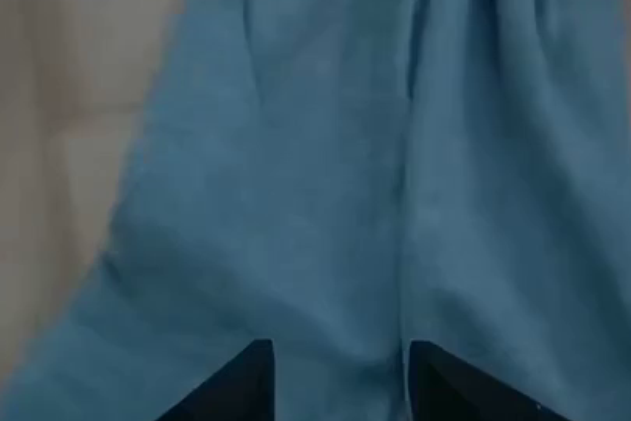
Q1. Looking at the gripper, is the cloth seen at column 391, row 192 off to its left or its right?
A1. Right.

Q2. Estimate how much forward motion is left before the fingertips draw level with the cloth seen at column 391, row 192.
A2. 8.0 cm.

